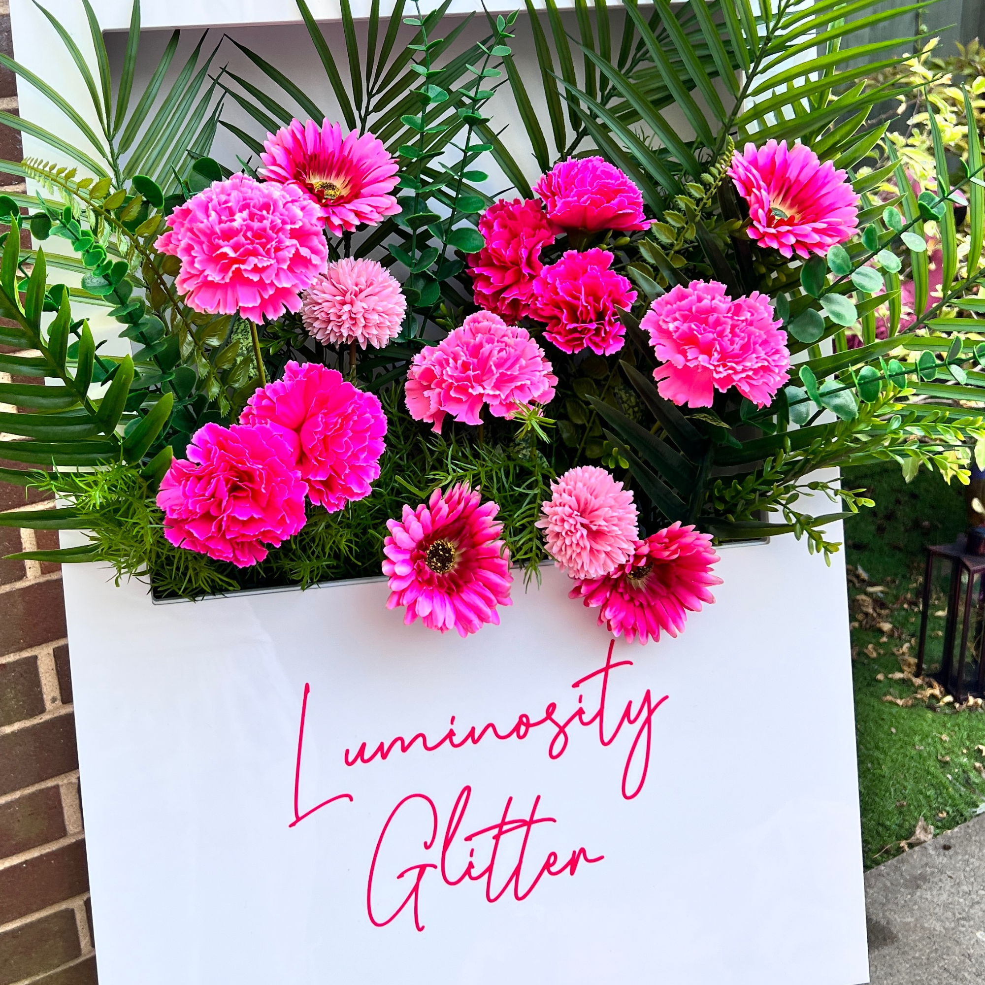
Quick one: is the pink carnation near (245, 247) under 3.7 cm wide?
Nope.

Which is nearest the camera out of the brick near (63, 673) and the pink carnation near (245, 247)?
pink carnation

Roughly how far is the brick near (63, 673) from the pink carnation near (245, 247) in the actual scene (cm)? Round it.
53

